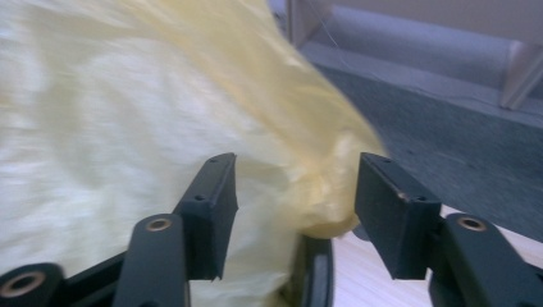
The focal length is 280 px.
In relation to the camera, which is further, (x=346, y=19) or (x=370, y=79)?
(x=346, y=19)

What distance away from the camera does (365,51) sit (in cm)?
171.9

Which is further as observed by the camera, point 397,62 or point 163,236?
point 397,62

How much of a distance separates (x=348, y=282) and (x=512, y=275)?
13.95 inches

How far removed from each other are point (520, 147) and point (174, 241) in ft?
5.269

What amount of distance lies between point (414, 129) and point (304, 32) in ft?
3.070

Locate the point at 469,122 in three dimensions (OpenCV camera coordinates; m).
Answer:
(0.948, -0.151, 1.322)

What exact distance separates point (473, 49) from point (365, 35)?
0.634 m

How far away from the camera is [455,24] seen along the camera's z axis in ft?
4.014

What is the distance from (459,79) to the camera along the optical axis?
4.940 ft

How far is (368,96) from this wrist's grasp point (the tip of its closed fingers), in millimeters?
1489

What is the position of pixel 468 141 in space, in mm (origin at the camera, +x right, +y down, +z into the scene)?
(895, -56, 1256)

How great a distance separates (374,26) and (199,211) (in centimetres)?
213.7

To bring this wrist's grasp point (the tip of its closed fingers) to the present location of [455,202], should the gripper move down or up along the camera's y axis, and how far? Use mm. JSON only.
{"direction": "down", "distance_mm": 187}

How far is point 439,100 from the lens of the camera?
4.675 ft

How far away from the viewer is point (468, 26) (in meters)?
1.204

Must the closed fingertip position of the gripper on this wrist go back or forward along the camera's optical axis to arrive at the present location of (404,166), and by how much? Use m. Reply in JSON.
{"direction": "forward", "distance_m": 1.091}

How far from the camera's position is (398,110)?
1.402 metres

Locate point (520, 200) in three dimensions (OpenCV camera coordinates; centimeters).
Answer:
(96.8, 18.1, 107.2)

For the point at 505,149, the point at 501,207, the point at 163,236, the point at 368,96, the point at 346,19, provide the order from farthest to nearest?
the point at 346,19
the point at 368,96
the point at 505,149
the point at 501,207
the point at 163,236

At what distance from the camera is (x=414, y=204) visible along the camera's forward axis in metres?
0.071

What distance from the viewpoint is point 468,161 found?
3.913ft

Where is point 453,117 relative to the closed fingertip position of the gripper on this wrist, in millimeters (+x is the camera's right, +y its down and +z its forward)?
(882, -185, 1235)

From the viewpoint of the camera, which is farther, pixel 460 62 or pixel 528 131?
pixel 460 62

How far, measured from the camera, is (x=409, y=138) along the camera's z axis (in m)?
1.291

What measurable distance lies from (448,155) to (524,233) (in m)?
0.381

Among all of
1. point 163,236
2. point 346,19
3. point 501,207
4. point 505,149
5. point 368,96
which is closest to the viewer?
point 163,236
